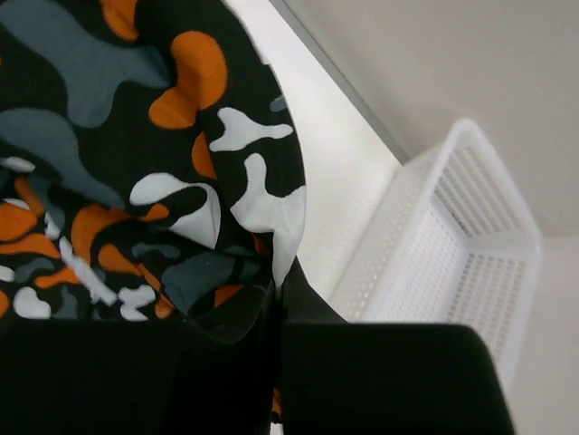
I want to know how far the spot at pixel 272,126 is from the camera. Answer in inches. Round it.
Answer:
5 inches.
What distance is there between the spot at pixel 98,132 and the spot at pixel 272,126 in inches? Round it.
Answer:
3 inches.
The spot at pixel 311,289 from the spot at pixel 298,104, distance in inches? Round it.
Answer:
13 inches.
